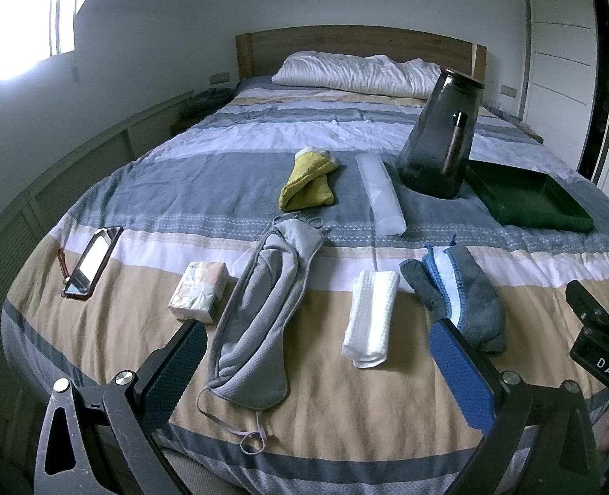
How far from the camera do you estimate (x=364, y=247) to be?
33.3 cm

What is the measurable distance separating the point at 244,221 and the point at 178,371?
320mm

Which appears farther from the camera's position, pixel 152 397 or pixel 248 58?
pixel 248 58

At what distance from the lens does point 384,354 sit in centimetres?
20.9

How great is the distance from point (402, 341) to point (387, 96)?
1.425m

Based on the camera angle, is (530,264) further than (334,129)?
No

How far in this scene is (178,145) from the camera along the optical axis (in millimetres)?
739

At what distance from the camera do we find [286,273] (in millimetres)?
276

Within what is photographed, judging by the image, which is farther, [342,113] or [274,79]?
[274,79]

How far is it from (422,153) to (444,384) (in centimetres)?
38.0

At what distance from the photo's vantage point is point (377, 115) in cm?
89.5

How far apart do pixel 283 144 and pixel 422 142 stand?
35.9 cm

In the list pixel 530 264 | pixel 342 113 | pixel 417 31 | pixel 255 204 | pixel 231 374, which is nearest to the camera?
pixel 231 374

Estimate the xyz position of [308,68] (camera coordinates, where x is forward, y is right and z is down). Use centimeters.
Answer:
(122.3, 1.3, -99.4)

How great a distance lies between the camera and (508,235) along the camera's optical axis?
329 mm

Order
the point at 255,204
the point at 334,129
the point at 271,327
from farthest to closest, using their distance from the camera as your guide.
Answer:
the point at 334,129 → the point at 255,204 → the point at 271,327

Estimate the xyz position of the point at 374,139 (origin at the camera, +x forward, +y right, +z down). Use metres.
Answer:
(0.650, 0.187, -0.290)

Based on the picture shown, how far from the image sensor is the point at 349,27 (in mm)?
1273

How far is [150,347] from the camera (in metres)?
0.235

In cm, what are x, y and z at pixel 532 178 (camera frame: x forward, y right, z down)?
(46.9, 58.1, -17.7)

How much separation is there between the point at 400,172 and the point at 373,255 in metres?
0.246

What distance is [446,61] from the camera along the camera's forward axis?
4.263 ft

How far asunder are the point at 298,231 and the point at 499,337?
9.96 inches
